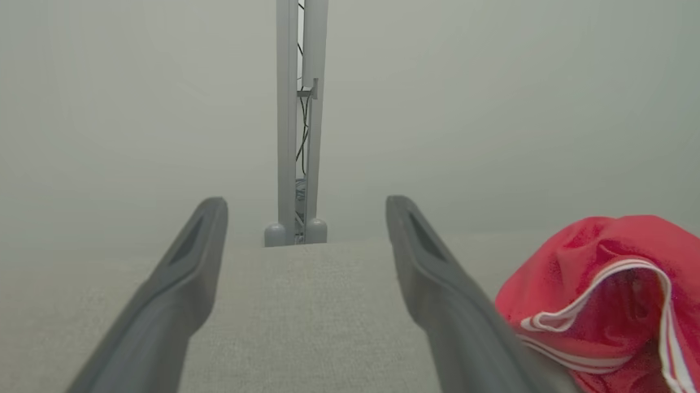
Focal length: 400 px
Q: From this vantage point, how far off is point (599,256) in cm? Leave out the unit.
A: 25.6
Q: From this vantage point, how far off is point (284,144) in cm? Leave out the unit.
A: 63.8
Q: From this vantage point, how far off is point (553,198) in cm? Leave out the unit.
A: 82.0
